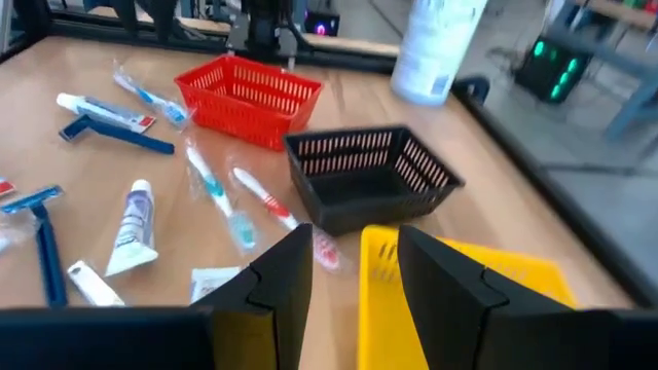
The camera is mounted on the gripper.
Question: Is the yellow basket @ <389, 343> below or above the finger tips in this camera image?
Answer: The yellow basket @ <389, 343> appears below the finger tips in the camera image.

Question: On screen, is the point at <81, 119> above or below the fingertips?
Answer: The point at <81, 119> appears above the fingertips in the 2D image.

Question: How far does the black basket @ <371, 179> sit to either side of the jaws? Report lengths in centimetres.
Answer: Just about 4.0 centimetres to the right.

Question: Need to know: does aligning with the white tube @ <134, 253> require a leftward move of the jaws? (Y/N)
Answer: Y

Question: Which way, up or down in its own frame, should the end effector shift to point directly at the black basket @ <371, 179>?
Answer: Move down.

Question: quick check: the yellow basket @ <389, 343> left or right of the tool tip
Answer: From what I can see, right.

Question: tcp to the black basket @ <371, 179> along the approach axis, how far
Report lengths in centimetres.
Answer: I'd say 27.1 centimetres.

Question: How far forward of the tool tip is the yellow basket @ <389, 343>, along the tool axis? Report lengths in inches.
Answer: 3.5 inches from the fingertips.

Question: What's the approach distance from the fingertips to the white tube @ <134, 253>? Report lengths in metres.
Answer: Around 0.114 metres to go.

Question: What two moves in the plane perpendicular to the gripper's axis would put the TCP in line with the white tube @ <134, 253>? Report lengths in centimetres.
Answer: The gripper should go 15.3 centimetres to the left and 7.9 centimetres down.

